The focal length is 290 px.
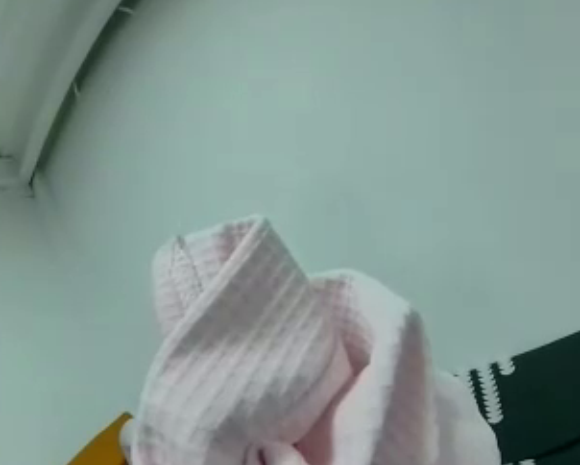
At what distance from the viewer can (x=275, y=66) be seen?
3.504 ft

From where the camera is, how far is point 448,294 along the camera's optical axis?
862 mm

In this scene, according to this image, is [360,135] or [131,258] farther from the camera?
[131,258]

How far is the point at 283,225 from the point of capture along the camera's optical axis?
105.9 cm

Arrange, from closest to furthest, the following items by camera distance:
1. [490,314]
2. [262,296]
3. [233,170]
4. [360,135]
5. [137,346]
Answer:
[262,296] < [490,314] < [360,135] < [233,170] < [137,346]

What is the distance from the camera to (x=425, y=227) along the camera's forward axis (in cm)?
89.5

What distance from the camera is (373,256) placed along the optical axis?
0.949 metres

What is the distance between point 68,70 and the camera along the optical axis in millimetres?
1280

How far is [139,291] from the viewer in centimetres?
130.7

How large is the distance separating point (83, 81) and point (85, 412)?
193.6 cm

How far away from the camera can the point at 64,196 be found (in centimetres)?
153.5

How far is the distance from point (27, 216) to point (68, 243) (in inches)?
14.34

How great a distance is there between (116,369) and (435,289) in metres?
1.655

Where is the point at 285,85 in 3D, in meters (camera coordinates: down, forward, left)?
(-0.524, 1.056, 0.002)

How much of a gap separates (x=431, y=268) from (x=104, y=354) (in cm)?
170.9

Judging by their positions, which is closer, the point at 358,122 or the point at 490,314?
the point at 490,314

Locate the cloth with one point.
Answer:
(264, 367)

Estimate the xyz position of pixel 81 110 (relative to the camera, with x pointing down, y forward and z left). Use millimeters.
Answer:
(-799, 1457, 1149)
